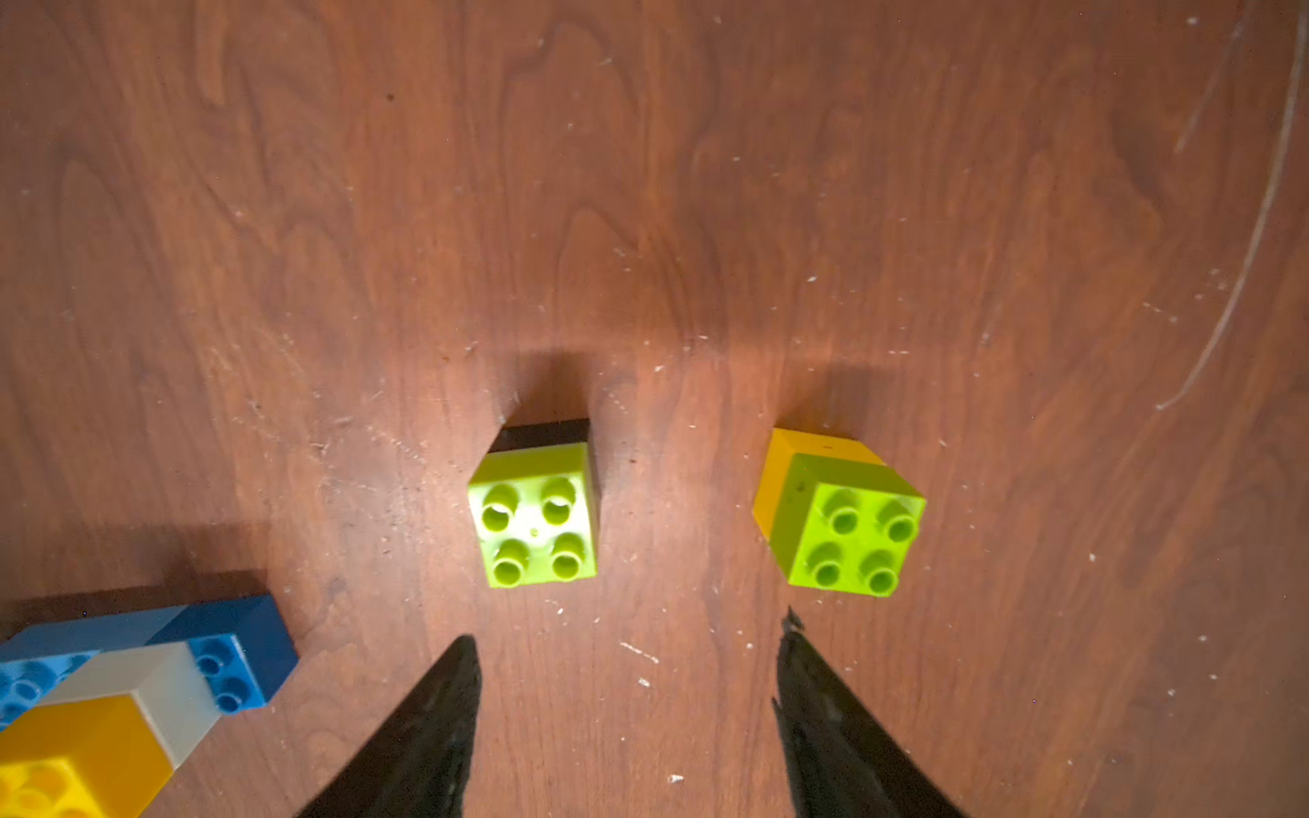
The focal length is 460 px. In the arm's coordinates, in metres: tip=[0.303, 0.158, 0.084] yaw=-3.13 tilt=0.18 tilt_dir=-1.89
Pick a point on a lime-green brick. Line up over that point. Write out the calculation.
Lime-green brick: pixel (529, 487)
Going straight down, the gripper lands at: (632, 493)
Gap right in the picture ≈ -0.029 m
Gap up in the picture ≈ 0.021 m
Picture right, in the arm's axes = (cos(yaw), sin(yaw)) = (cos(-3.13), sin(-3.13)) = (-1.000, -0.012)
Picture up, in the arm's axes = (-sin(yaw), cos(yaw)) = (0.012, -1.000)
Move = gap right · picture right + gap up · picture up = -0.029 · (-1.000, -0.012) + 0.021 · (0.012, -1.000) = (0.029, -0.021) m
New position = tip + move = (0.303, 0.158) + (0.029, -0.021) = (0.332, 0.137) m
Distance to move = √(0.029² + (-0.021)²) = 0.036 m
Already lined up (within 0.02 m)? 0.036 ≥ 0.02, so no
